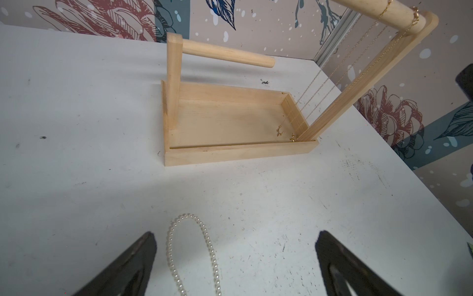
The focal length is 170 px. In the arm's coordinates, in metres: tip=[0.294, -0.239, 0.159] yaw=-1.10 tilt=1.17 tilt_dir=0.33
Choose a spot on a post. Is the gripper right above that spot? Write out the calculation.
Post: at (175, 38)
Going straight down, the gripper lands at: (196, 264)
Gap right in the picture ≈ -0.073 m
Gap up in the picture ≈ 0.180 m
Picture right, in the arm's axes = (cos(yaw), sin(yaw)) = (cos(-1.10), sin(-1.10)) = (0.454, -0.891)
Picture up, in the arm's axes = (-sin(yaw), cos(yaw)) = (0.891, 0.454)
Move = gap right × picture right + gap up × picture up = -0.073 × (0.454, -0.891) + 0.180 × (0.891, 0.454) = (0.127, 0.147) m
Target = tip + move = (0.294, -0.239) + (0.127, 0.147) = (0.421, -0.092) m
Length of the move = √(0.127² + 0.147²) = 0.194 m
Lined up (within 0.02 m)? 0.194 ≥ 0.02, so no
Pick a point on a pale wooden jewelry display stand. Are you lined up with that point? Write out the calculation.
Pale wooden jewelry display stand: at (220, 121)
Going straight down, the gripper lands at: (196, 264)
Gap right in the picture ≈ 0.015 m
Gap up in the picture ≈ 0.230 m
Picture right, in the arm's axes = (cos(yaw), sin(yaw)) = (cos(-1.10), sin(-1.10)) = (0.454, -0.891)
Picture up, in the arm's axes = (-sin(yaw), cos(yaw)) = (0.891, 0.454)
Move = gap right × picture right + gap up × picture up = 0.015 × (0.454, -0.891) + 0.230 × (0.891, 0.454) = (0.212, 0.091) m
Target = tip + move = (0.294, -0.239) + (0.212, 0.091) = (0.506, -0.148) m
Length of the move = √(0.212² + 0.091²) = 0.231 m
Lined up (within 0.02 m)? 0.231 ≥ 0.02, so no
